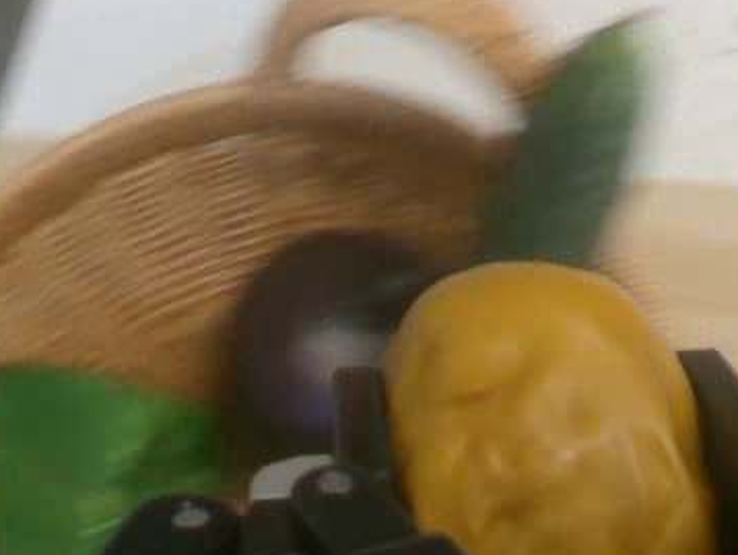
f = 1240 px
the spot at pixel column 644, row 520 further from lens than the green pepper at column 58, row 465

No.

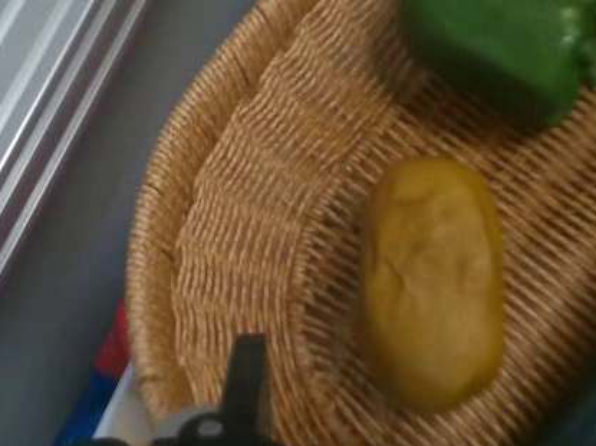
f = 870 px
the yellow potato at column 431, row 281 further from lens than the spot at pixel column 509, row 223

No.

